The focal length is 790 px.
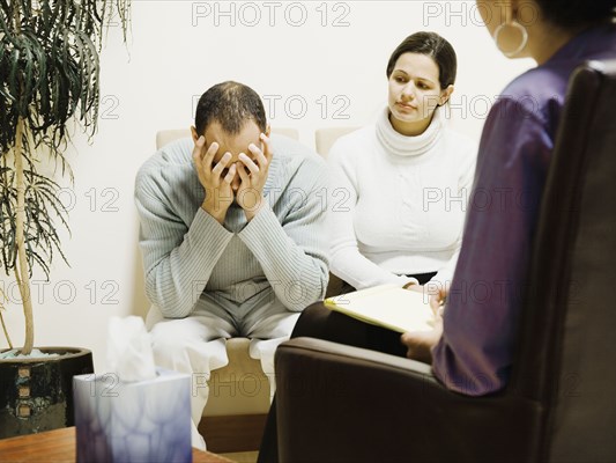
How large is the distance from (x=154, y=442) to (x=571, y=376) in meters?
0.48

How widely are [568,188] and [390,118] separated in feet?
5.28

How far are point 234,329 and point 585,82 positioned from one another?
4.81ft

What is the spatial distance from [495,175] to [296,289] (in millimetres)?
1191

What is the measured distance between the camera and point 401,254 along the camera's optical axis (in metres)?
2.35

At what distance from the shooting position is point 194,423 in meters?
2.00

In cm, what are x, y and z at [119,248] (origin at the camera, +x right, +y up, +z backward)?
(-60, -5, -253)

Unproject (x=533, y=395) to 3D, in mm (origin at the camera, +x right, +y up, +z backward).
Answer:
(246, -179, -864)

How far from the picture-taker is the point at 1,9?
2.05 meters

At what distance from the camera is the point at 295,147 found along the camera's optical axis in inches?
86.9

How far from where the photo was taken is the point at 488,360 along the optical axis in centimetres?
89

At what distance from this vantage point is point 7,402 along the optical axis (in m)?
2.01

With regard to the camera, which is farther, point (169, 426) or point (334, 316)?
point (334, 316)

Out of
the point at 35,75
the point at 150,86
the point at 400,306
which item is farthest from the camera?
the point at 150,86

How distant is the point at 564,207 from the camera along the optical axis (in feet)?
2.69

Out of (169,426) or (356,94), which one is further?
(356,94)

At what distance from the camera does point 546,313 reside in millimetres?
846

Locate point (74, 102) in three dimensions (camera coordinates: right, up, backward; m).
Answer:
(-0.63, 0.35, -2.13)

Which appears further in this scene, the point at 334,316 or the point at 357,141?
the point at 357,141

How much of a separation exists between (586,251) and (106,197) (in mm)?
1909

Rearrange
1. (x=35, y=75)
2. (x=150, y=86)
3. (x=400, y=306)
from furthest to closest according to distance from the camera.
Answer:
(x=150, y=86) > (x=35, y=75) > (x=400, y=306)

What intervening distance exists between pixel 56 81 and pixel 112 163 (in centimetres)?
45

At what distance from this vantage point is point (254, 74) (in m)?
2.59
